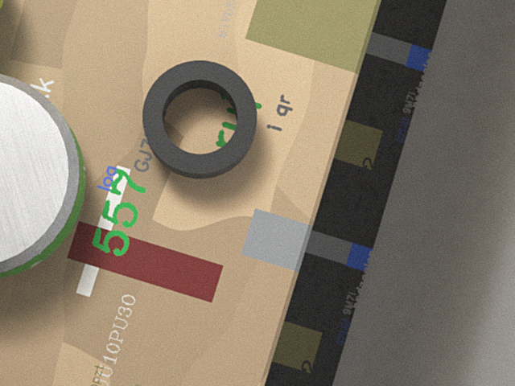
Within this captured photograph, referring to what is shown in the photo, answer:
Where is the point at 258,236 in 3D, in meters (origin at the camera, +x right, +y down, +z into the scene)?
(0.001, 0.019, 0.550)

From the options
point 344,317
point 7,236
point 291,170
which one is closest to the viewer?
point 7,236

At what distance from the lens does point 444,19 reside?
1446mm

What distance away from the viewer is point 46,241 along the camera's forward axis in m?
0.514

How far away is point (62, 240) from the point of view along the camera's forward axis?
53.8 cm

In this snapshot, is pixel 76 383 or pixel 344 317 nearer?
pixel 76 383

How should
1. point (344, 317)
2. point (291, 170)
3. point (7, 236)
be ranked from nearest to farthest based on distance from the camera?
1. point (7, 236)
2. point (291, 170)
3. point (344, 317)

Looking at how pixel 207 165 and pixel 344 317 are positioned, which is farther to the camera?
pixel 344 317

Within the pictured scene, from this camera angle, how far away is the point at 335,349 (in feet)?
4.716

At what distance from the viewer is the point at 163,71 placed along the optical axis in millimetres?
557

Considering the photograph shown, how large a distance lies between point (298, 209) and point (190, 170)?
5.3 cm

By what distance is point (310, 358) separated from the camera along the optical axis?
4.710ft

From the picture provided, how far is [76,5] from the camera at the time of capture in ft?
1.832

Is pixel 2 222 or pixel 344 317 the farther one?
pixel 344 317

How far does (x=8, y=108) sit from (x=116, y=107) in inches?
2.15

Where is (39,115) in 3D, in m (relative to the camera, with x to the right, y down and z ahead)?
(-0.089, -0.032, 0.517)

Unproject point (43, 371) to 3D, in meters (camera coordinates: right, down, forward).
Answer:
(-0.092, 0.077, 0.541)

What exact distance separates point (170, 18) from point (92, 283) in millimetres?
122

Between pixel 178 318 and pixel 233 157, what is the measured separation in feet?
0.243

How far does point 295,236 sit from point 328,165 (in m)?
0.035

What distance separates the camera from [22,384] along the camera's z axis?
540 mm

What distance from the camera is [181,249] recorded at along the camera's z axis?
1.800 feet

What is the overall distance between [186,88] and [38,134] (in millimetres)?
71
